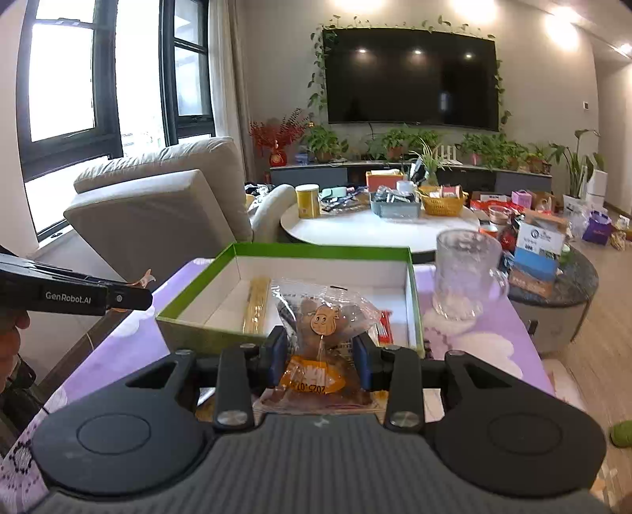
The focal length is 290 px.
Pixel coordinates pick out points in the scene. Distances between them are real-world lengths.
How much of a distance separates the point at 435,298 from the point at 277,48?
8.774 feet

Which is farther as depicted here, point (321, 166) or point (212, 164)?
point (321, 166)

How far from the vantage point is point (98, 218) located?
0.661 m

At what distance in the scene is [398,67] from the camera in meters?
2.035

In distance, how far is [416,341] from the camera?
0.245 meters

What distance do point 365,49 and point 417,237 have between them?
82.10 inches

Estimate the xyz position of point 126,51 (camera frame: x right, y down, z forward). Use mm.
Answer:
(-1178, -1283, 1130)

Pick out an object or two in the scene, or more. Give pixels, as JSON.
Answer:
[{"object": "glass mug", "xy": [462, 273]}]

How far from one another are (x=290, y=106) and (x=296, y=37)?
680 mm

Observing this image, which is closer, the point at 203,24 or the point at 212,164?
the point at 212,164

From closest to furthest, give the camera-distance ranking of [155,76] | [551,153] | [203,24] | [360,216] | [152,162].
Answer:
[152,162] → [360,216] → [155,76] → [203,24] → [551,153]

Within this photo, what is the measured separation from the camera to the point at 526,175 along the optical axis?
2.100 meters

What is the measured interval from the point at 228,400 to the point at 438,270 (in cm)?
33.1

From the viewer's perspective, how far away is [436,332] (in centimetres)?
33.3

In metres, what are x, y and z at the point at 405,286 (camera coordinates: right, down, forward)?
(0.126, 0.034, 0.422)

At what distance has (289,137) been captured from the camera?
2.405m

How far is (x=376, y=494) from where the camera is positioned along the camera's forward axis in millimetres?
35

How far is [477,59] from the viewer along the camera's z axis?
1.852 meters
